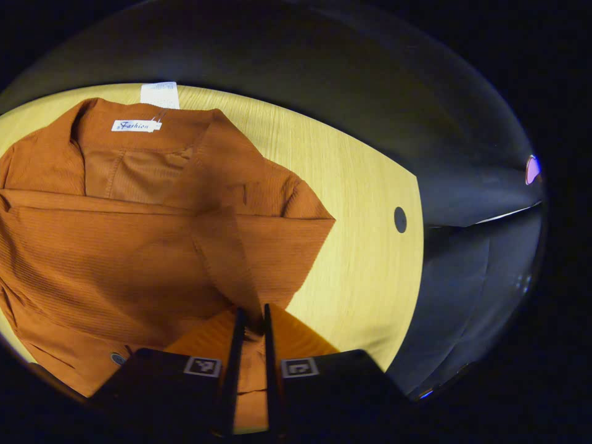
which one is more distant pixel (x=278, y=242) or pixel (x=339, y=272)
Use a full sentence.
Of pixel (x=278, y=242) and pixel (x=339, y=272), the camera is farther from pixel (x=339, y=272).
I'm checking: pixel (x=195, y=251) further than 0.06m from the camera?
Yep
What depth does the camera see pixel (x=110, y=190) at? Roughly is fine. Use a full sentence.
Looking through the camera, pixel (x=110, y=190) is about 0.12m away.
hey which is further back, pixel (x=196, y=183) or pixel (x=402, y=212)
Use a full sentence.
Depth comparison of pixel (x=196, y=183) and pixel (x=402, y=212): the farther is pixel (x=402, y=212).
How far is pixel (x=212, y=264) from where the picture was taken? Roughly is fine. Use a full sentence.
Pixel (x=212, y=264) lies at roughly 0.14m from the camera.
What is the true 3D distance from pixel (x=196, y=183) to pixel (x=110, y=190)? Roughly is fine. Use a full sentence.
The direct distance between pixel (x=196, y=183) and pixel (x=110, y=190) works out to 0.09m.
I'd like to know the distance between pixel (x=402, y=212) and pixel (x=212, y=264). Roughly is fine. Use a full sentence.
The real-world distance between pixel (x=402, y=212) and pixel (x=212, y=264) is approximately 0.35m.
